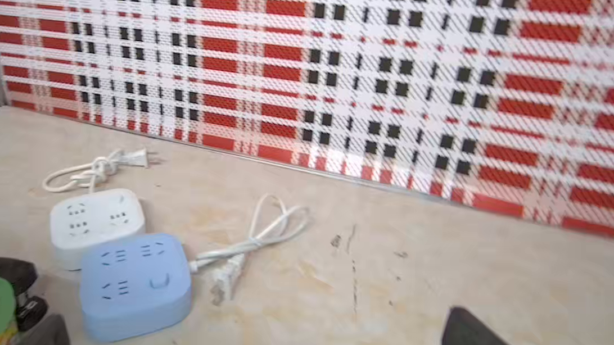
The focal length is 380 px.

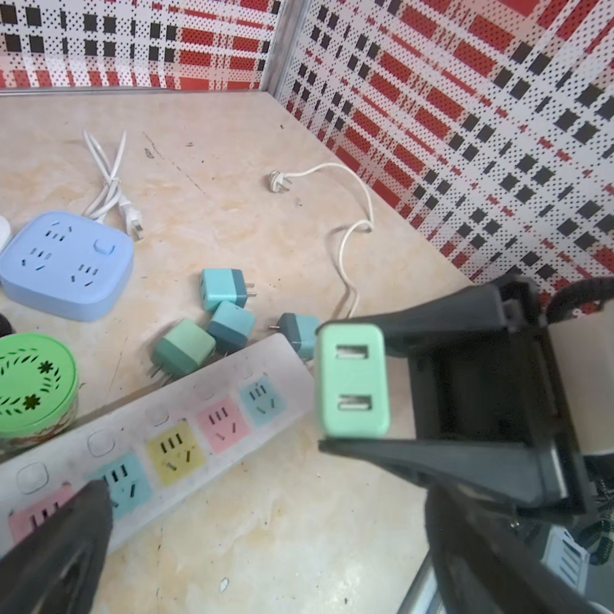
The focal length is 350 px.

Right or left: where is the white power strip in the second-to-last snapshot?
Left
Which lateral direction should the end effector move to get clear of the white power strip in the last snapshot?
Right
